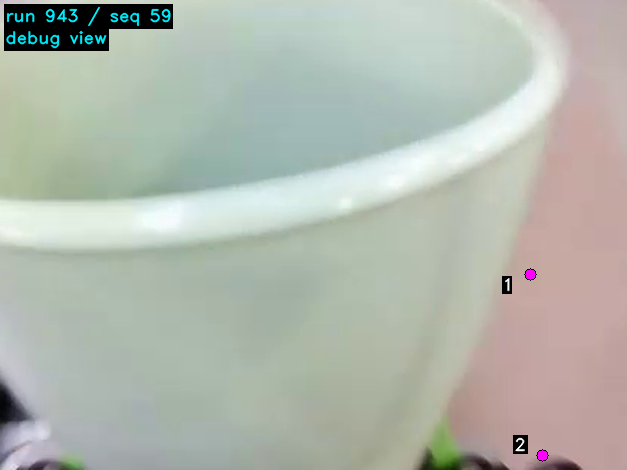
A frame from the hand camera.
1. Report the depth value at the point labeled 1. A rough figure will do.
46 cm
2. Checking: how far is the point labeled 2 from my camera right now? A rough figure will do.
41 cm
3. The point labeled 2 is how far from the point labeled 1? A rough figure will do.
16 cm
